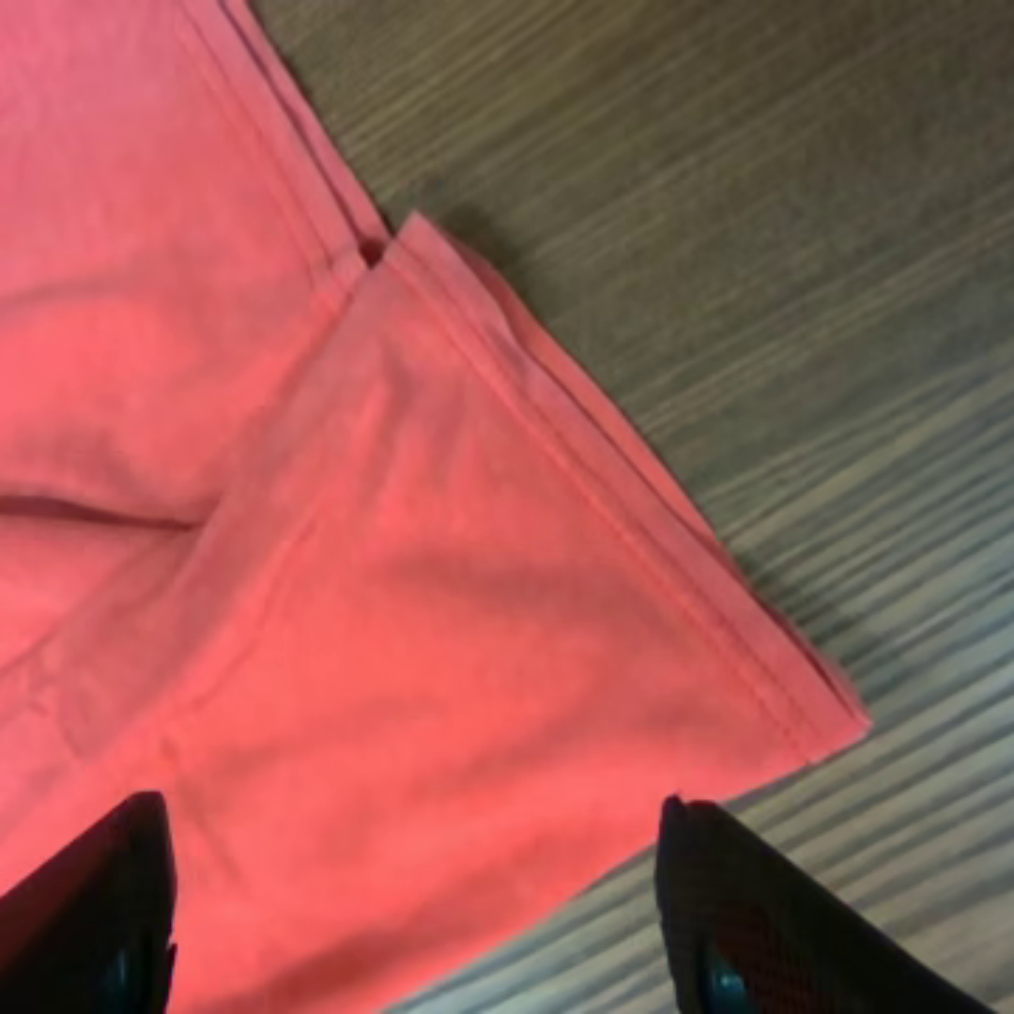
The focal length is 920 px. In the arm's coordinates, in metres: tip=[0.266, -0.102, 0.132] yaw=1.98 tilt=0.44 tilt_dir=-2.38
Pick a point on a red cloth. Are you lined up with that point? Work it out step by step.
Red cloth: at (80, 497)
Going straight down, the gripper lands at: (528, 630)
Gap right in the picture ≈ -0.128 m
Gap up in the picture ≈ 0.034 m
Picture right, in the arm's axes = (cos(yaw), sin(yaw)) = (cos(1.98), sin(1.98)) = (-0.398, 0.917)
Picture up, in the arm's axes = (-sin(yaw), cos(yaw)) = (-0.917, -0.398)
Move = gap right × picture right + gap up × picture up = -0.128 × (-0.398, 0.917) + 0.034 × (-0.917, -0.398) = (0.020, -0.131) m
Goal = tip + move = (0.266, -0.102) + (0.020, -0.131) = (0.286, -0.233) m
Distance to move = √(0.020² + (-0.131)²) = 0.133 m
Lined up (within 0.02 m)? 0.133 ≥ 0.02, so no
